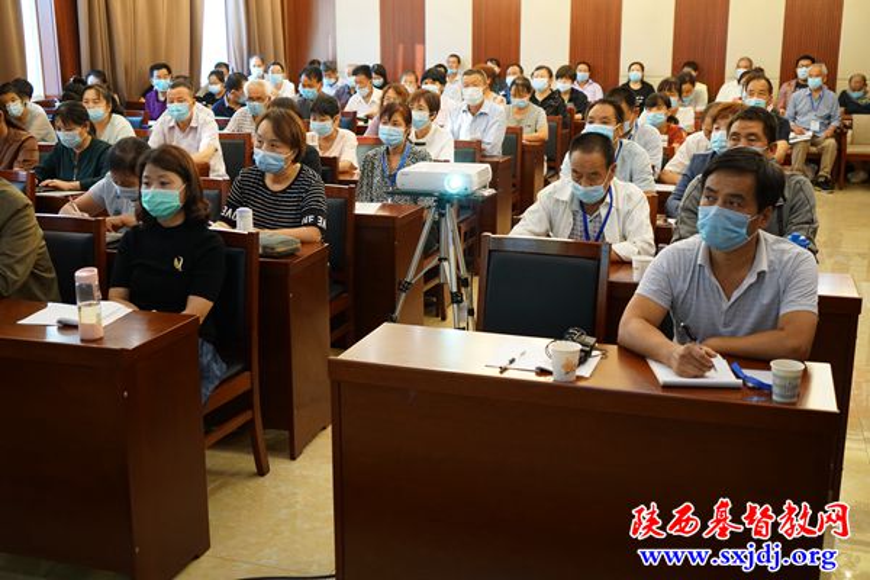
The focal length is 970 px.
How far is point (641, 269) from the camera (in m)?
3.225
